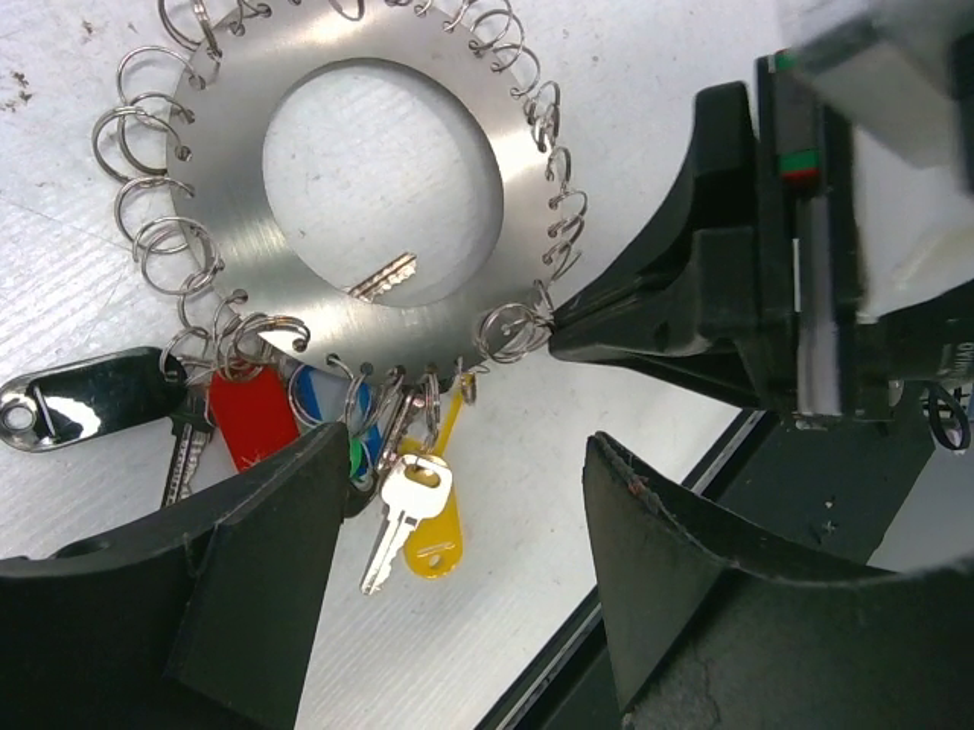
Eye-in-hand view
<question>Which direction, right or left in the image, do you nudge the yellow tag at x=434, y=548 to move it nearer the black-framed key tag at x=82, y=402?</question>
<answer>left</answer>
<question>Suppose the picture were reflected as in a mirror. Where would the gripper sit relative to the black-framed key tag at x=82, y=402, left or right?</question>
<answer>left</answer>
